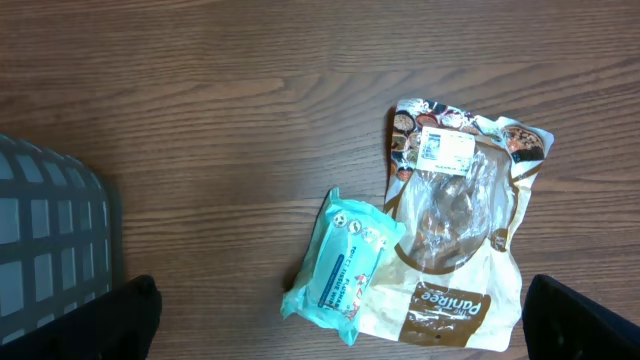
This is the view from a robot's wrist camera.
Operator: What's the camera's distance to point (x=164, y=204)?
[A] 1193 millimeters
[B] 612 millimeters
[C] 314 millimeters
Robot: C
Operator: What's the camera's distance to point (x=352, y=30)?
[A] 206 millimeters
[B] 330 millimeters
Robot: B
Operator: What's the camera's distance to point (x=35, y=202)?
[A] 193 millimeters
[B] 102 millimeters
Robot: A
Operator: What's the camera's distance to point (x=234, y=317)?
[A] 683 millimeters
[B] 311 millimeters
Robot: B
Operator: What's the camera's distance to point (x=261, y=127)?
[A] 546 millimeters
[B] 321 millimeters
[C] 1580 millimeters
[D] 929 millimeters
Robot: B
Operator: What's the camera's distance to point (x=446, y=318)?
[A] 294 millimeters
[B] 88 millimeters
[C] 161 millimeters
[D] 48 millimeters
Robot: A
